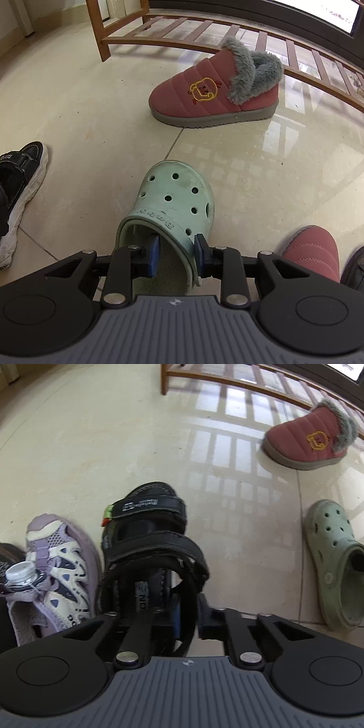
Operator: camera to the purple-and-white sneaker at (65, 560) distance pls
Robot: 17.7 cm
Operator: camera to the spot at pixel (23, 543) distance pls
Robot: 22.1 cm
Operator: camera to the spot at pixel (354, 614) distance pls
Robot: 18.2 cm
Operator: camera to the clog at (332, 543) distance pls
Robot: 19.3 cm
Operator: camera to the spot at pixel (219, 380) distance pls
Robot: 31.0 cm
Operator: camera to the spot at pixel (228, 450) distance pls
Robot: 29.0 cm
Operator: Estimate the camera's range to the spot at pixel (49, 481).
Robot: 25.9 cm
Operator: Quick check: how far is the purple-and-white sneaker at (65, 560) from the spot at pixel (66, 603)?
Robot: 4.4 cm
